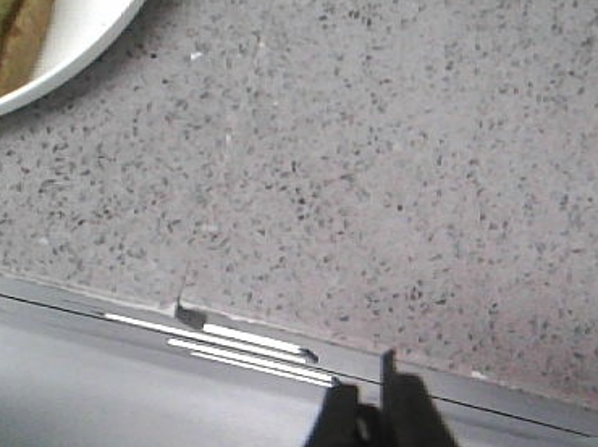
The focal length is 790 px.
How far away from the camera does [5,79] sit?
0.866ft

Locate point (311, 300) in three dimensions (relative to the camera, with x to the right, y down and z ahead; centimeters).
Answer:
(0.4, 2.4, 24.9)

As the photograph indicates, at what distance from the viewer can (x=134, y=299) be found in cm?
25.5

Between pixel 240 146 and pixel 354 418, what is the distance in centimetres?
17.6

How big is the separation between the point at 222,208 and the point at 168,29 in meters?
0.068

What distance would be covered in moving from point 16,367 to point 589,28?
912 mm

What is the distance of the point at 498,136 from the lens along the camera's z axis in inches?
10.09

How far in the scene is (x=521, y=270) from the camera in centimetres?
24.4

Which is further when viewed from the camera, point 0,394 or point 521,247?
point 0,394

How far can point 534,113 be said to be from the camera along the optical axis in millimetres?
257

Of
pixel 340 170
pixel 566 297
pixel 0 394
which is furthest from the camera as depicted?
pixel 0 394

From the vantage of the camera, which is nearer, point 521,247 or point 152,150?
point 521,247

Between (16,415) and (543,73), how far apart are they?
35.48 inches

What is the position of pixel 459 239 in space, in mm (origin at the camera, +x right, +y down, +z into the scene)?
(51, 5, 249)

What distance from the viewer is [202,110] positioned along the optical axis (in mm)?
271

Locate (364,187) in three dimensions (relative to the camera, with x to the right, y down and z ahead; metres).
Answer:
(0.021, -0.012, 0.257)

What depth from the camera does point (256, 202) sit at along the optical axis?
260mm

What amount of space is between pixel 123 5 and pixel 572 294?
0.170 meters

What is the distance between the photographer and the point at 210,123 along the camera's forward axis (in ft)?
0.884

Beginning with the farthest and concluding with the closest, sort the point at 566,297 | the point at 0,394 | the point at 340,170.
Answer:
1. the point at 0,394
2. the point at 340,170
3. the point at 566,297

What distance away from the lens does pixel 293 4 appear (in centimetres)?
27.8

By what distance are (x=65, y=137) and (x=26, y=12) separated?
0.042 metres

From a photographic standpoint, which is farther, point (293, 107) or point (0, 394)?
point (0, 394)
